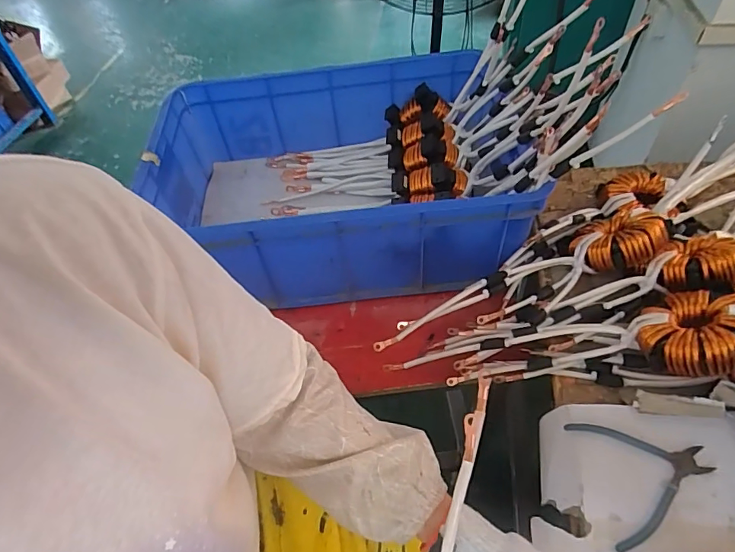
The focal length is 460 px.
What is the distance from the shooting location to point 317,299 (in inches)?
30.32

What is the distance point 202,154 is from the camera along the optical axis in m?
0.990

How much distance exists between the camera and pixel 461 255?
28.20 inches

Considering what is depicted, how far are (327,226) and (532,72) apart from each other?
38.9 cm

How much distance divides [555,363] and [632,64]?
1.232 meters

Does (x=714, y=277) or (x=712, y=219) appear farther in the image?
(x=712, y=219)

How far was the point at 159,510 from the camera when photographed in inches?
8.62

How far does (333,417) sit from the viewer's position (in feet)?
1.276

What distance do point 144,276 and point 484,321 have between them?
0.506 meters

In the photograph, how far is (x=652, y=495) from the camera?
0.487 metres

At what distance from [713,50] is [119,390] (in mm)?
1464

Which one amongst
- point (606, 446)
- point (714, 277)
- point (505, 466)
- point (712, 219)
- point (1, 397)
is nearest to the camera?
point (1, 397)

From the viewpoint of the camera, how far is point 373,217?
627mm

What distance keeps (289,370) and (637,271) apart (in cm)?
52.3

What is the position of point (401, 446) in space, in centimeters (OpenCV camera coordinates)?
(2.9, 14.4, 39.2)

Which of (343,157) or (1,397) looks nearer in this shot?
(1,397)

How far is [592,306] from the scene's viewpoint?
0.625 meters

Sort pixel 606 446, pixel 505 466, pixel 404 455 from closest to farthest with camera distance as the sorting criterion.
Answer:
pixel 404 455
pixel 606 446
pixel 505 466

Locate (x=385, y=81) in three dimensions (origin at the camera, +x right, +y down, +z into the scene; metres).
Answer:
(0.036, -0.374, 0.890)

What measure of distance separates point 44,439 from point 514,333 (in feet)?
1.751

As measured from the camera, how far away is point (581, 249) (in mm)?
658

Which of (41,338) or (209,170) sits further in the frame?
(209,170)

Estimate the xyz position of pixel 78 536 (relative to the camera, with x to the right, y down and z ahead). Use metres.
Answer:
(-0.118, 0.106, 0.190)
